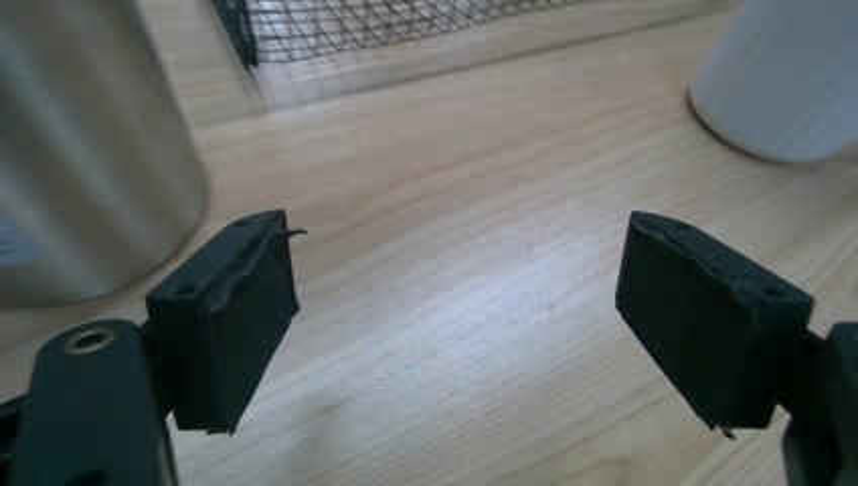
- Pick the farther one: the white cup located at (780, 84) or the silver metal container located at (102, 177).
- The white cup is the more distant one.
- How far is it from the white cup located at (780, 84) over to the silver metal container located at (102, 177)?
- It's about 0.276 metres.
